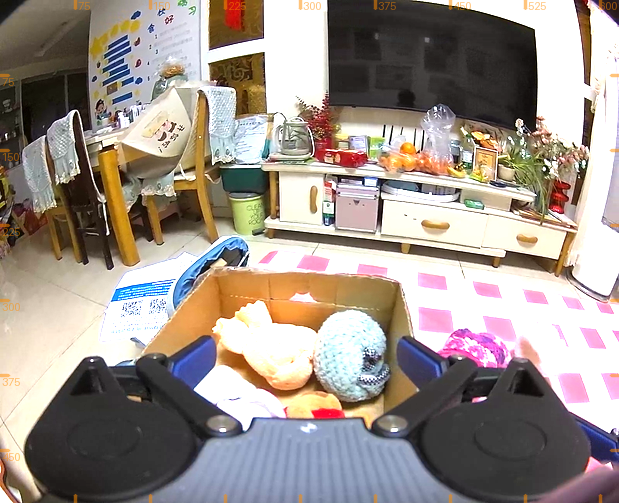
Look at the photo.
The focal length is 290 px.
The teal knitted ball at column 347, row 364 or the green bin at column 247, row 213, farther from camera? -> The green bin.
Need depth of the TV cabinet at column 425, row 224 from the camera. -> ~50.2 inches.
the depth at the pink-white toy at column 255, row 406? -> ~7.5 inches.
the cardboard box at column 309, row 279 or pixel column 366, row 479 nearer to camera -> Pixel column 366, row 479.
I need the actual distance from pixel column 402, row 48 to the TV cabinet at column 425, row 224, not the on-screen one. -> ~36.7 inches.
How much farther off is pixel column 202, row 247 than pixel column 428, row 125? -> ~16.7 inches.
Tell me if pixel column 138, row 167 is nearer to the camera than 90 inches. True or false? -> True.
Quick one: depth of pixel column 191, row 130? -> ~47.1 inches.
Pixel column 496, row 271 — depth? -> ~48.5 inches.
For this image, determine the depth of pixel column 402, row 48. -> ~42.4 inches.
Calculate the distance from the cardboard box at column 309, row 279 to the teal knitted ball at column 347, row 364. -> ~3.8 inches.
